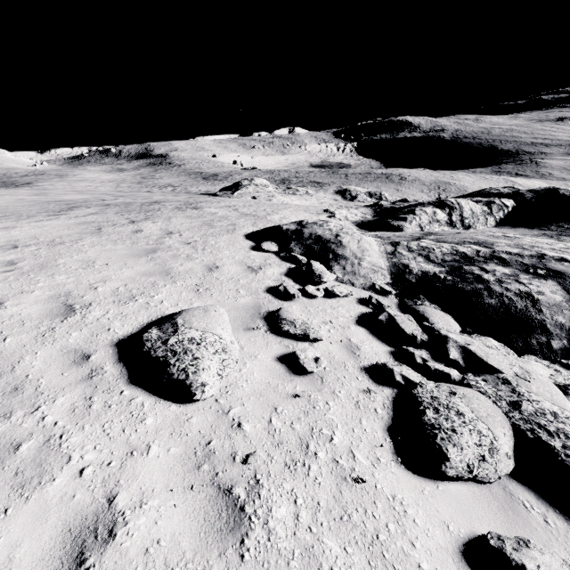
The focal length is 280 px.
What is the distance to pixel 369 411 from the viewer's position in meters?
3.97

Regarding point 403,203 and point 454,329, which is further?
point 403,203

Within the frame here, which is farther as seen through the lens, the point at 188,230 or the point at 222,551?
the point at 188,230

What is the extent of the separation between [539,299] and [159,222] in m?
12.5

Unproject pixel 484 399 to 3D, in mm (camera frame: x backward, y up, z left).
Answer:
(-4312, -1732, -3025)

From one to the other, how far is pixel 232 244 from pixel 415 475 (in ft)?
26.8

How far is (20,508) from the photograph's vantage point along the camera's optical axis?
2305mm

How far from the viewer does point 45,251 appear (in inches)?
278

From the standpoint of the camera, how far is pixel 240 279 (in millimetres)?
7102

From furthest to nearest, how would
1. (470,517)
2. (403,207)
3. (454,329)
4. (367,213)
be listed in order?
(367,213) > (403,207) > (454,329) > (470,517)

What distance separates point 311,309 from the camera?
21.0 feet

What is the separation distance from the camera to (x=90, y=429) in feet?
9.80

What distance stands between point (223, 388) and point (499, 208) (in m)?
24.8

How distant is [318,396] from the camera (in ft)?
13.2

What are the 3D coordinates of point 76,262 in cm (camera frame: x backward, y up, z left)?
(-664, 53, 486)

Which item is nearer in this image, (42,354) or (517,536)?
(517,536)

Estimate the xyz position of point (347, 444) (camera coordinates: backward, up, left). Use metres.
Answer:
(-3.41, -1.91, -0.75)

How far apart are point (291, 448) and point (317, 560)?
99 cm

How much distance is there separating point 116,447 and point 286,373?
7.44ft

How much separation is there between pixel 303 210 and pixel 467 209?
11.7 meters

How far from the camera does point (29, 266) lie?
20.1 feet

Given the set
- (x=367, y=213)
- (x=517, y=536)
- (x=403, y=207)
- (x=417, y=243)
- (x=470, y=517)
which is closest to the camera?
(x=517, y=536)

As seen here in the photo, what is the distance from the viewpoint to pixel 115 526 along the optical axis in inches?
90.4
